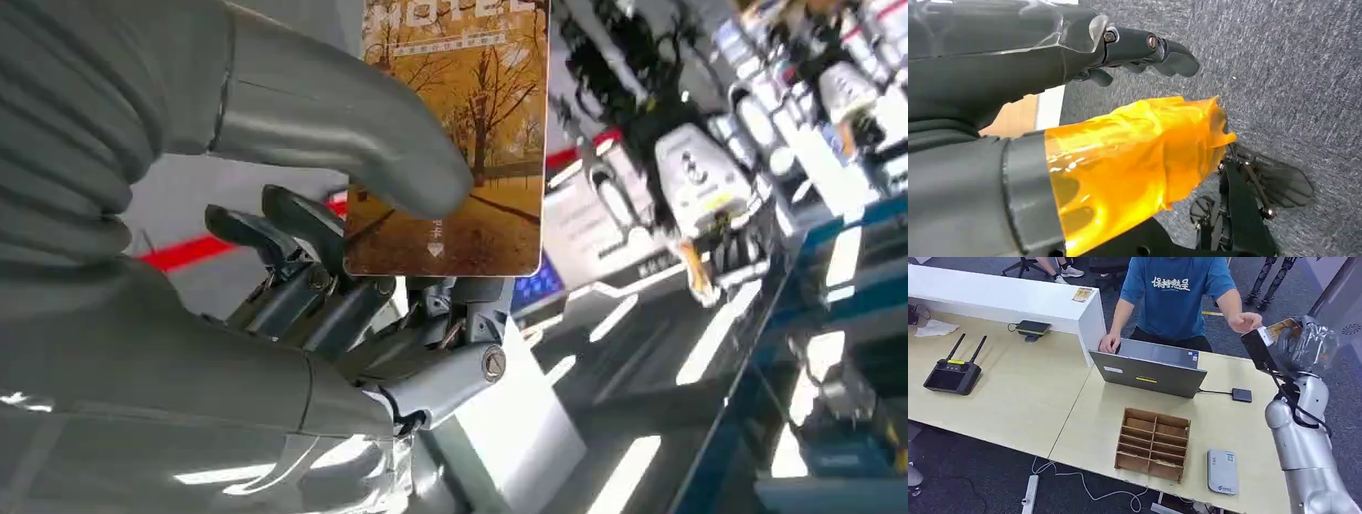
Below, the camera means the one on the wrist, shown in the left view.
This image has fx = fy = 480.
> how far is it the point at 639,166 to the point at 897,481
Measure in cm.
137.5 cm
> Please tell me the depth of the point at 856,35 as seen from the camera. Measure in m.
2.983 m
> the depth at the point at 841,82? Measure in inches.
115.2 in
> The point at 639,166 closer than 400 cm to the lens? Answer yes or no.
yes
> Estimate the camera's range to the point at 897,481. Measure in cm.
155.8 cm
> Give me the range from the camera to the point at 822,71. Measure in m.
3.013 m
